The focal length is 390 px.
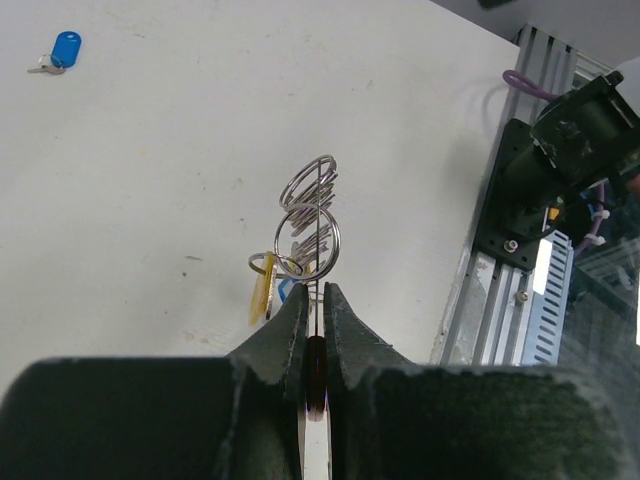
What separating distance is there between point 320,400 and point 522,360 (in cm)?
34.5

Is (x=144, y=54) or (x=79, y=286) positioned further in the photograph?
(x=144, y=54)

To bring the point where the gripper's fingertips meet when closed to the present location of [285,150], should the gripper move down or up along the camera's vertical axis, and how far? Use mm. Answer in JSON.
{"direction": "up", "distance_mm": 115}

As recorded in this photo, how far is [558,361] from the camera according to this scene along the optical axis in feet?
1.270

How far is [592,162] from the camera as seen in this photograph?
1.086ft

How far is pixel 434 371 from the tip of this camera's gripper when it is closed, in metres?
0.116

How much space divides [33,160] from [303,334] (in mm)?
370

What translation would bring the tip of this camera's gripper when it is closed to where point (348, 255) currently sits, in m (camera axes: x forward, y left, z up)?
(0.229, -0.027, 0.007)

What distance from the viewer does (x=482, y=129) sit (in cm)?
48.0

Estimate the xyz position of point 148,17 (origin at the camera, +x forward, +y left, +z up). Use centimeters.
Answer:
(43.5, 19.3, 25.4)

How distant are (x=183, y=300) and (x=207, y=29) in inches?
12.47

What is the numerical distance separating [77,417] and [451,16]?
2.131 feet

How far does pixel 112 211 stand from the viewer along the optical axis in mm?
346

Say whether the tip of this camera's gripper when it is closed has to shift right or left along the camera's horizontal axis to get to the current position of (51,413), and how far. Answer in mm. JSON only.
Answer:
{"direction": "left", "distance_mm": 22}

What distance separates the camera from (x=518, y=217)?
42.9 centimetres

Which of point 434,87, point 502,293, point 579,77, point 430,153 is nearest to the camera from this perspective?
point 502,293

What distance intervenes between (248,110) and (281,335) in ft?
1.209

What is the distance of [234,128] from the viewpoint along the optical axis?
1.328 ft

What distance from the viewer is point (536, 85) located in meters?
0.508

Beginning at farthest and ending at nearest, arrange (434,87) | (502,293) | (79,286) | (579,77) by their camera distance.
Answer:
1. (579,77)
2. (434,87)
3. (502,293)
4. (79,286)

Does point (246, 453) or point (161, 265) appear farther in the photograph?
point (161, 265)

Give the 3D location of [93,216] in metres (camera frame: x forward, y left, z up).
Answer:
(0.341, 0.199, 0.024)

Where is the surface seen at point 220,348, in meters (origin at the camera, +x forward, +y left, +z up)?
(0.323, 0.082, -0.086)

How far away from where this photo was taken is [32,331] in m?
0.298

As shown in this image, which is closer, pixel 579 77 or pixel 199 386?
pixel 199 386

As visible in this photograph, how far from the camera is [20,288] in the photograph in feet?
1.009

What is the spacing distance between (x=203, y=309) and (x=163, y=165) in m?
0.146
